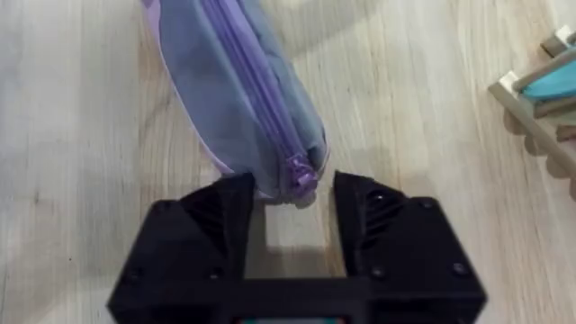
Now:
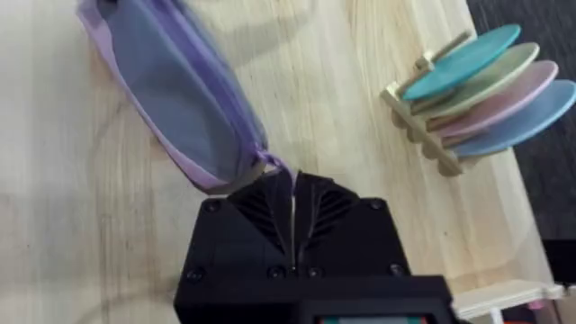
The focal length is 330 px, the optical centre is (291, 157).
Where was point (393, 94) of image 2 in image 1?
[510, 89]
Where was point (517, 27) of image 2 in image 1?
out of view
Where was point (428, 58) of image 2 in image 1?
[564, 39]
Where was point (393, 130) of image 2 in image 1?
[505, 137]
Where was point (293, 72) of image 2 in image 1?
[373, 60]
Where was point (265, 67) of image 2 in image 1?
[336, 53]
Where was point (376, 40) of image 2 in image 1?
[486, 14]
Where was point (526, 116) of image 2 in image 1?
out of view
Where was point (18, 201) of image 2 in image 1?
[62, 206]
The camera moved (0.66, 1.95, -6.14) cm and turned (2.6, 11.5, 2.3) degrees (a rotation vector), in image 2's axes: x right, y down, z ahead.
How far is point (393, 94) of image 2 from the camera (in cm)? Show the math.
Same point in image 1: (510, 89)
Lens distortion: small
Corrected for the turn = (510, 89) rotated by (-2.6, -11.5, -2.3) degrees = (421, 104)
Shift in x = 421 - 393 = 28 px
Pixels from centre = 421 - 291 = 130 px
Depth = (focal length * move right - pixels from centre * move ahead) / shift = (330 * 0.66 - 130 * (-6.14)) / 28 = (217.8 - (-798.2)) / 28 = 1016 / 28 = 36.3 cm
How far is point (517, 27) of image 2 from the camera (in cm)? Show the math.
Same point in image 1: out of view, so can't triangulate
Estimated depth ~ 28.4 cm
